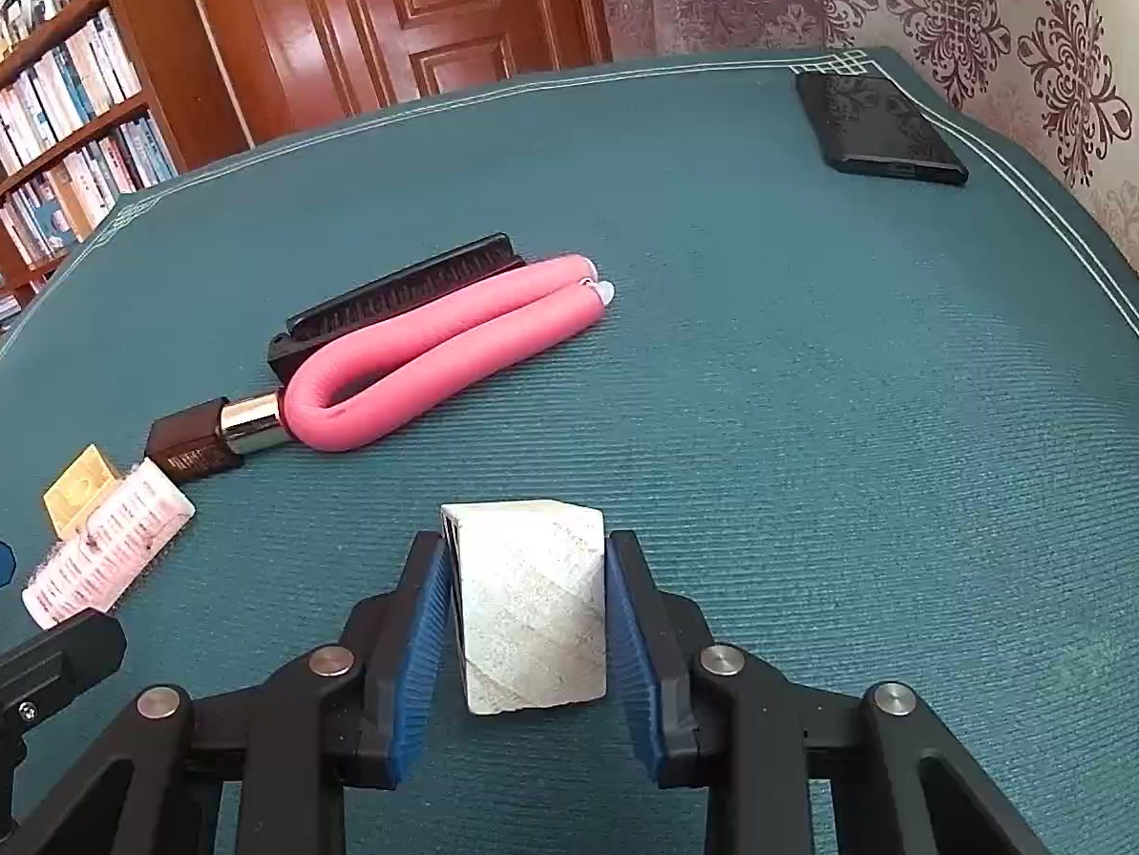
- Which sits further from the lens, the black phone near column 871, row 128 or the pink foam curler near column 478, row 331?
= black phone
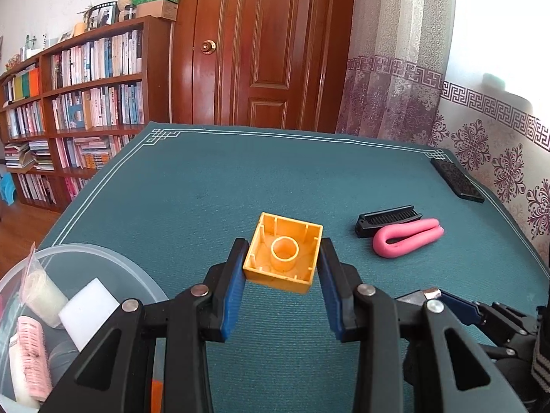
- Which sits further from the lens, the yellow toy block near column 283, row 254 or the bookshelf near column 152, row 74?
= bookshelf
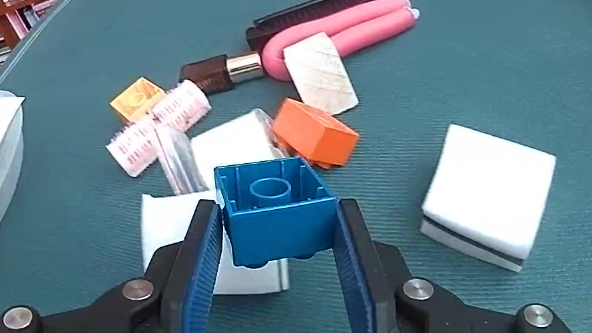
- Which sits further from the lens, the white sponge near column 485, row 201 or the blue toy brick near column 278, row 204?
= white sponge
